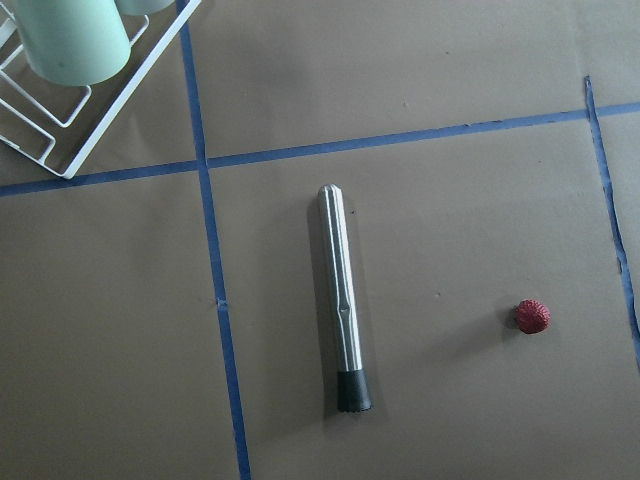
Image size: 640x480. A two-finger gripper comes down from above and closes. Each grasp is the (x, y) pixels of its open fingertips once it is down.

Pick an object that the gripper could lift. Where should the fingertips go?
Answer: [[525, 352], [529, 280]]

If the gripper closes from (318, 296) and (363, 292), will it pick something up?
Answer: Yes

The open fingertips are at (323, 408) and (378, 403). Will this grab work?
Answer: No

